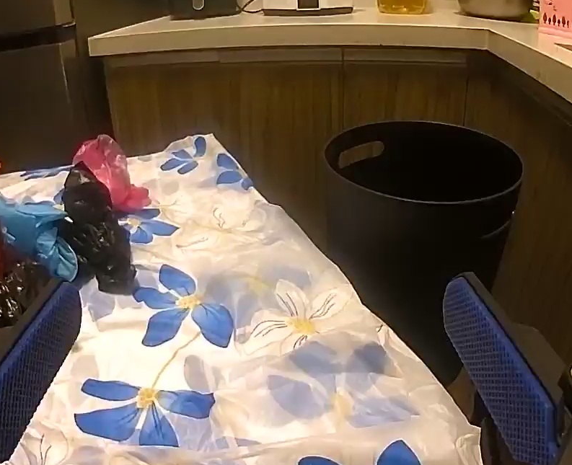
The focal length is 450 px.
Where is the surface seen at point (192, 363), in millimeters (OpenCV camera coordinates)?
(-70, 103, 331)

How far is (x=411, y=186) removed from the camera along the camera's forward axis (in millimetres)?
590

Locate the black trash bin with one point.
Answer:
(421, 193)

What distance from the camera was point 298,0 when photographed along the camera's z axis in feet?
3.569

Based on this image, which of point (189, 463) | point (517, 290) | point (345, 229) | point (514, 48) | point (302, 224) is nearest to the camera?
point (189, 463)

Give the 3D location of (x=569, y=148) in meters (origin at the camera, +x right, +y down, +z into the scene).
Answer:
(0.426, -0.106, 0.561)

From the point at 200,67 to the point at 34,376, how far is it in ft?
3.375

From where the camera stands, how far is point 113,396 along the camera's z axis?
0.989 feet

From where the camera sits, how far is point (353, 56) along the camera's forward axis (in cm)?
94.7

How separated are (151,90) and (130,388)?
913 mm

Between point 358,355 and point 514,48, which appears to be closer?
point 358,355

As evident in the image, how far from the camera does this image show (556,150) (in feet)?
1.998

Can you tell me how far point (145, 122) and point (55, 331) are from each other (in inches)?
43.43

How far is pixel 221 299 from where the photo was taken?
38.6 centimetres

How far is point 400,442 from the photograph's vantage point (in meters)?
0.265

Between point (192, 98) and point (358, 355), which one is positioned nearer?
point (358, 355)

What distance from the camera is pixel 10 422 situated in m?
0.071

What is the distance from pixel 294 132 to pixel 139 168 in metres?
0.491
